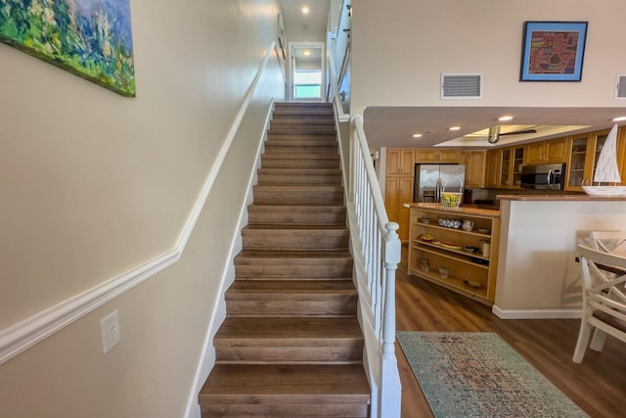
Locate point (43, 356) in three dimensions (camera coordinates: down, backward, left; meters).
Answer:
(0.33, -0.61, 0.61)

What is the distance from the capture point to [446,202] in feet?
11.6

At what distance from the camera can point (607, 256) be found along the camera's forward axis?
6.16 ft

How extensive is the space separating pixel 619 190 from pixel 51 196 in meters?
4.24

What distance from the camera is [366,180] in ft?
6.22

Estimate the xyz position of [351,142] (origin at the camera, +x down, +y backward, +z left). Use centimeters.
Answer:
(-62, -252, -36)

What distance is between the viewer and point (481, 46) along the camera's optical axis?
236cm

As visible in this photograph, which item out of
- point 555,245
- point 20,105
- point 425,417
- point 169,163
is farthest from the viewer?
point 555,245

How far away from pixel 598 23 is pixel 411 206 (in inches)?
100

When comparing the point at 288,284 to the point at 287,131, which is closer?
the point at 288,284

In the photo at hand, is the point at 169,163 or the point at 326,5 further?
the point at 326,5

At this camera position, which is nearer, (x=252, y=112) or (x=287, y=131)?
(x=252, y=112)

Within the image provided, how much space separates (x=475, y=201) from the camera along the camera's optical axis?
6.12 m

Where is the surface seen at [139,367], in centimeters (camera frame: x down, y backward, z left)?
(56, -96, 62)

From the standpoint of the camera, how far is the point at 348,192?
8.59 feet

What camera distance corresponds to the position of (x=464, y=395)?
1750 millimetres

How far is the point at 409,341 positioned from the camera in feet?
7.67

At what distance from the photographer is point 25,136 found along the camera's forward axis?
1.87 feet

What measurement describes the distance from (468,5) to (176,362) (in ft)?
10.8

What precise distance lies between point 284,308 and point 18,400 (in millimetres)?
1436

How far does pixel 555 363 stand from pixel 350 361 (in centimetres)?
171

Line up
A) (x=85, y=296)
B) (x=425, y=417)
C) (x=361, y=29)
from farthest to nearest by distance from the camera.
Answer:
(x=361, y=29) > (x=425, y=417) > (x=85, y=296)

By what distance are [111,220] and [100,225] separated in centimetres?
5
